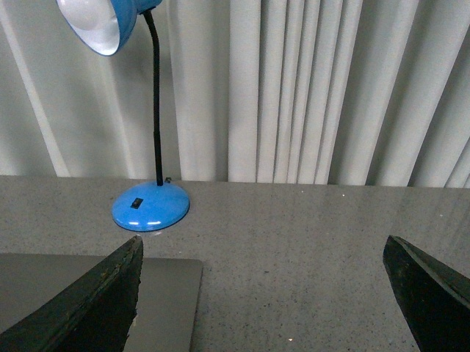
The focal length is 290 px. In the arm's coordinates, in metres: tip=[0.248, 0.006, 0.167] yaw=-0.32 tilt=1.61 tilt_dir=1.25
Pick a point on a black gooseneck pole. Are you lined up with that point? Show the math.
Black gooseneck pole: pixel (147, 14)
Going straight down, the gripper lands: below the picture
Error right in the picture ≈ -0.132 m
Error up in the picture ≈ 0.396 m
Picture right, in the arm's axes = (cos(yaw), sin(yaw)) = (cos(-0.32), sin(-0.32)) = (0.949, -0.315)
Picture up, in the arm's axes = (-sin(yaw), cos(yaw)) = (0.315, 0.949)
Move = error right × picture right + error up × picture up = -0.132 × (0.949, -0.315) + 0.396 × (0.315, 0.949) = (-0.001, 0.417) m
New position = tip + move = (0.248, 0.006) + (-0.001, 0.417) = (0.247, 0.423) m
Length of the move = √((-0.001)² + 0.417²) = 0.417 m
Lined up (within 0.02 m)? 0.417 ≥ 0.02, so no
